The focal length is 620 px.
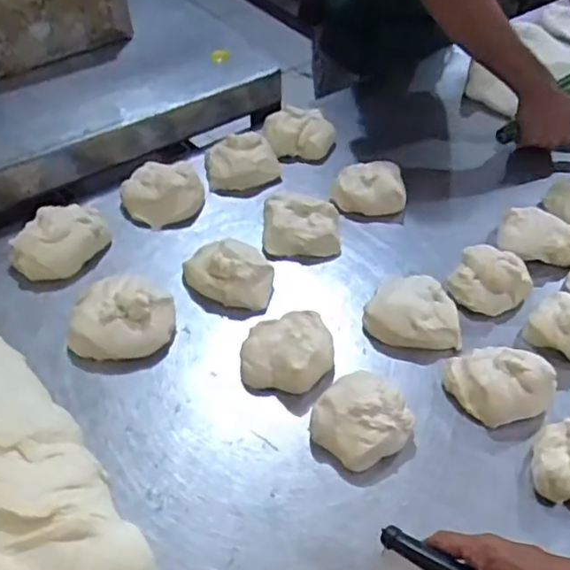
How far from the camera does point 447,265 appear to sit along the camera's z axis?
84.8 centimetres

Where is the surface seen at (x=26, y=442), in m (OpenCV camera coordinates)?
(-0.241, 0.149, 0.606)

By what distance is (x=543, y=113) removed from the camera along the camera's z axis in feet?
3.239

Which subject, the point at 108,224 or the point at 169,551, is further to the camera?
the point at 108,224

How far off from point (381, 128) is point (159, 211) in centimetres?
41.5

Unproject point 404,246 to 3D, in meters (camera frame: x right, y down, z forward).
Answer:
(0.167, -0.053, 0.858)

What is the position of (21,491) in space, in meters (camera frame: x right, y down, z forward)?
(-0.229, 0.181, 0.564)

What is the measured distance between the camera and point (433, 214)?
0.904m

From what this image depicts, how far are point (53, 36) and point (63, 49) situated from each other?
65 mm

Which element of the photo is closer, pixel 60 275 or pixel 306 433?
pixel 306 433

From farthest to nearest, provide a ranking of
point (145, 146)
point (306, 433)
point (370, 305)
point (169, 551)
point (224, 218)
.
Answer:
point (145, 146) → point (224, 218) → point (370, 305) → point (306, 433) → point (169, 551)

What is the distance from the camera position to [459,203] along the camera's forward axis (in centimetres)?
93.6

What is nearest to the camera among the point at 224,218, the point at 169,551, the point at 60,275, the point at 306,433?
the point at 169,551

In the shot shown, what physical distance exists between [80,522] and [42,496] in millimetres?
41

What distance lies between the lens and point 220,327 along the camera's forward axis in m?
0.780

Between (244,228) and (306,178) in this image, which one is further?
(306,178)

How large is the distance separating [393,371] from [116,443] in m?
0.322

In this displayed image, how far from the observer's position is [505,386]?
0.661 m

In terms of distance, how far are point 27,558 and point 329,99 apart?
0.861 metres

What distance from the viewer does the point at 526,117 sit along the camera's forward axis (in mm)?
987

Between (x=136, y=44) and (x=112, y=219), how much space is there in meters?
0.431

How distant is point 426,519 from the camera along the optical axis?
0.608 meters

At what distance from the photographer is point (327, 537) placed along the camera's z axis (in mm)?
595
